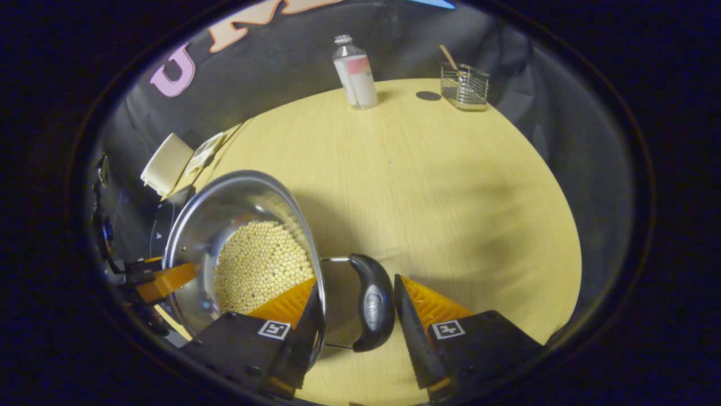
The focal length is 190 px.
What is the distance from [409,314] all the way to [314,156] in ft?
0.873

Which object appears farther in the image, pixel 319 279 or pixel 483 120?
pixel 483 120

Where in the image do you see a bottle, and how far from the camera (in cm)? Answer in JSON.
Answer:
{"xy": [354, 70], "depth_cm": 22.8}

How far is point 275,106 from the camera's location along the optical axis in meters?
0.429

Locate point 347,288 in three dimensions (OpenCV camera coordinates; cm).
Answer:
(-1.4, 9.4, 16.7)

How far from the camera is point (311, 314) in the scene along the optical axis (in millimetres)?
89

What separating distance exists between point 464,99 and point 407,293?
35.5cm

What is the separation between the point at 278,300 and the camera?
0.096 metres

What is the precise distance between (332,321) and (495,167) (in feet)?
0.973

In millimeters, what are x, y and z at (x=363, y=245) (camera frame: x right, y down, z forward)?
(2, 45, 185)

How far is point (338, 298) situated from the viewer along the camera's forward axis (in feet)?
0.535

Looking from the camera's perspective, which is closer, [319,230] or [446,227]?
[446,227]

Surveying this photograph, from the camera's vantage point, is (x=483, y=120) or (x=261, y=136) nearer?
(x=483, y=120)

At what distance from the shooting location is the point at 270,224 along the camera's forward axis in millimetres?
221

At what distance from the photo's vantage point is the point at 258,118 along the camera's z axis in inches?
16.87

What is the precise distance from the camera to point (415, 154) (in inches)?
9.11

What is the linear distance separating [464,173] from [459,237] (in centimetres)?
9.5

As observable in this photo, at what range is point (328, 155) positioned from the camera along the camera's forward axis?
0.264 metres

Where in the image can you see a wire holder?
(464, 84)

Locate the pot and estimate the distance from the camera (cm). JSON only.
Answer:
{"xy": [225, 208], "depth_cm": 19.8}
